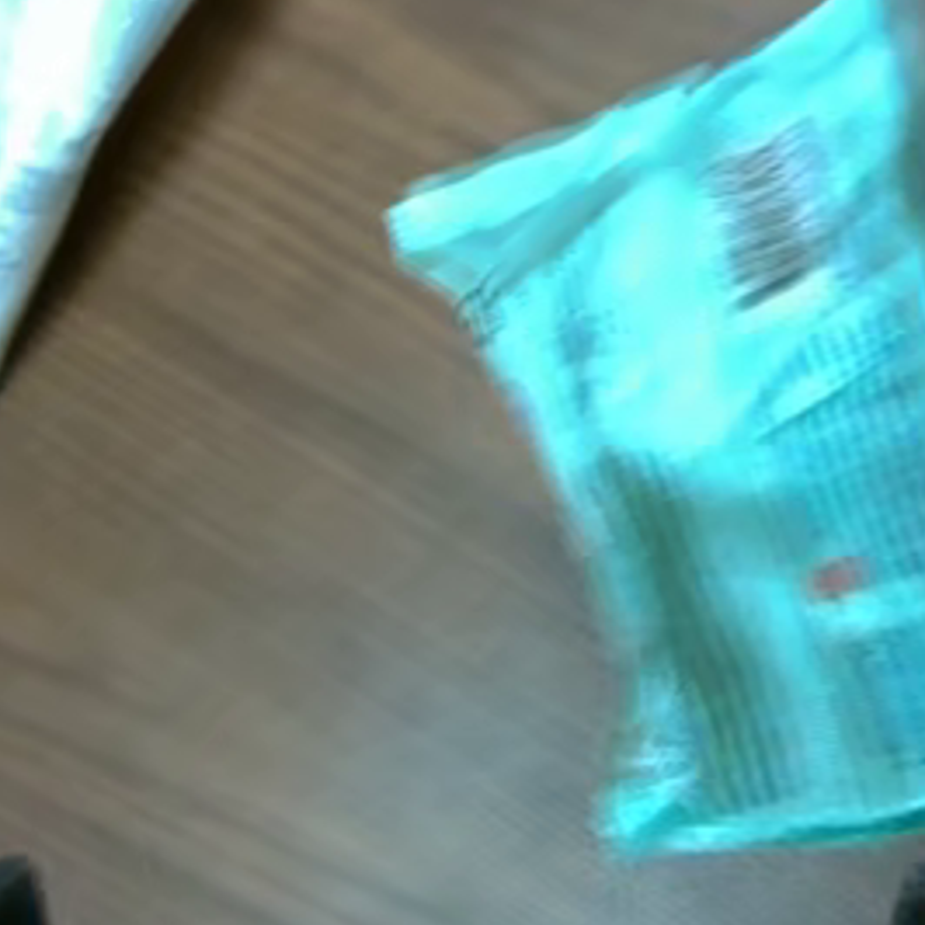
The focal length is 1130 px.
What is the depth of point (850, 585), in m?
0.17
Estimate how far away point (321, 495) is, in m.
0.23
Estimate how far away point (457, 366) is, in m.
0.21
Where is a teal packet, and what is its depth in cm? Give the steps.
Pixel: (700, 266)
Edges: (650, 92), (847, 838)
Apparent size = √((847 − 650)² + (838 − 92)²) = 772 px
Actual size ≈ 12.3 cm
Distance = focal length × actual size / apparent size = 1130 × 12.3 / 772 = 18.0 cm
